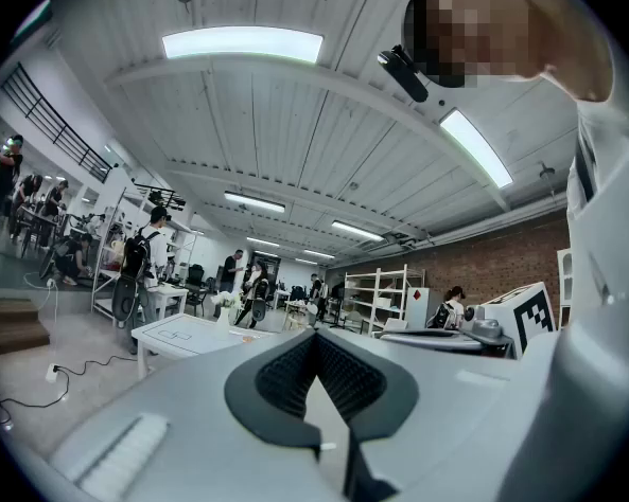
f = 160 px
Q1. Quick one: depth of the point at (321, 268)? A rough figure will do. Write numbers in words.
A1. Six hundred sixteen centimetres.

Q2. Quick one: depth of the point at (430, 279)? A rough figure will do. Write numbers in words.
A2. Three hundred twenty-one centimetres.

Q3. Quick one: depth of the point at (287, 157)? A rough figure will do. Write numbers in words.
A3. Two hundred thirteen centimetres.

Q4. Quick one: depth of the point at (182, 147)? A rough figure will do. Write numbers in words.
A4. One hundred ninety-six centimetres.

Q5. Quick one: depth of the point at (313, 135)? A rough figure will do. Write numbers in words.
A5. One hundred sixty-nine centimetres.

Q6. Quick one: depth of the point at (184, 219)? A rough figure will do. Write numbers in words.
A6. Three hundred fifty-six centimetres.

Q7. Could you estimate how far the point at (259, 164) is from the camera? A rough figure will do. Write numbers in words.
A7. Two hundred thirty-seven centimetres.

